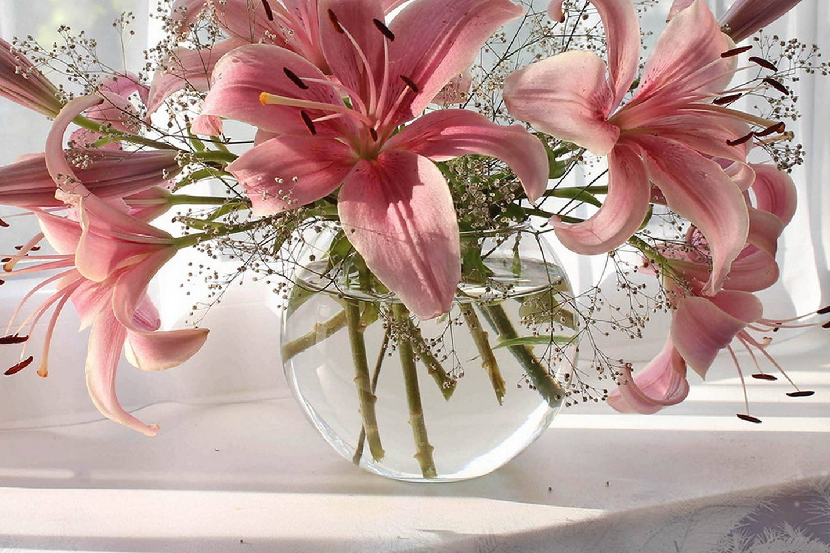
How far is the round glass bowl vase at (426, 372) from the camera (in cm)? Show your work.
Opposite edges: (281, 322), (573, 322)
Actual size: about 25.0 cm
Size in pixels = 573 - 281 = 292 px
Focal length: about 960 px
Distance from the camera = focal length * actual size / size in pixels = 960 * 25.0 / 292 = 82.2 cm
